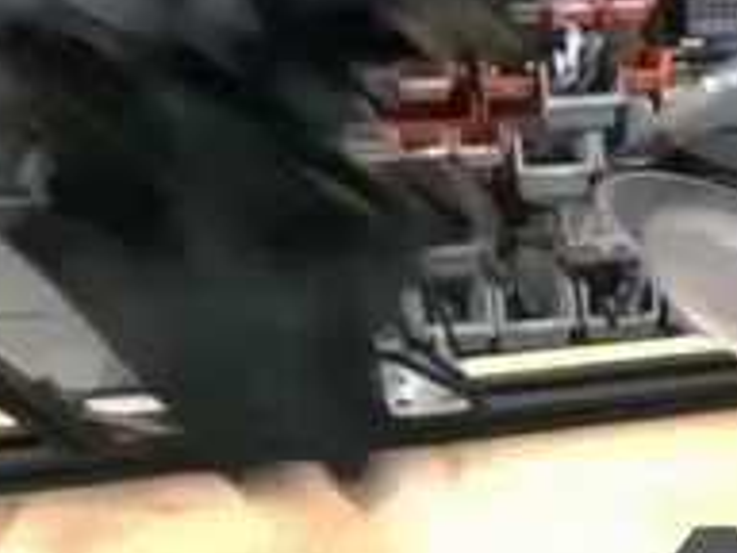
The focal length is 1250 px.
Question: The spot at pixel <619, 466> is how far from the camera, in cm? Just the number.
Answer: 69.2

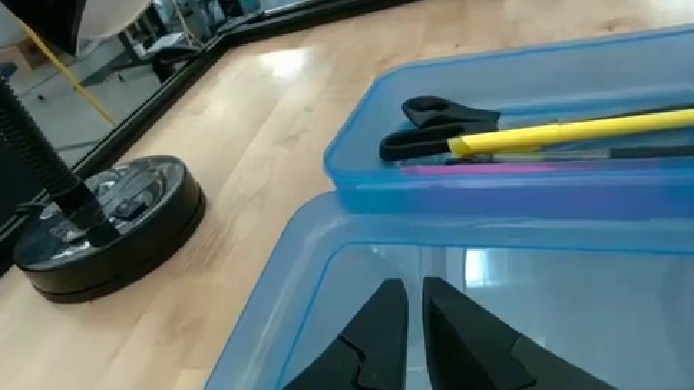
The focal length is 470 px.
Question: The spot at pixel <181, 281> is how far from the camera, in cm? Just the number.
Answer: 29.4

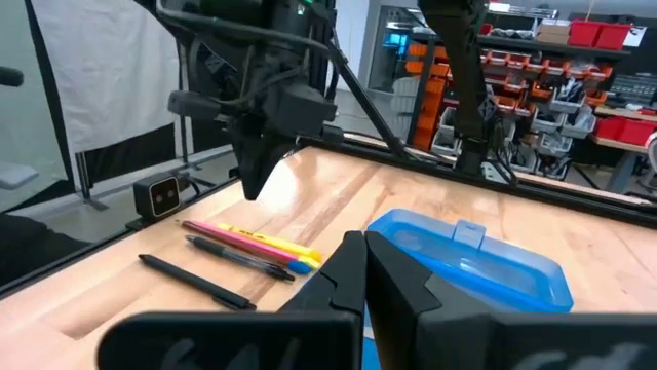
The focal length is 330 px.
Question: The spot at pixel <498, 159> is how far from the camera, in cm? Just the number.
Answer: 67.1

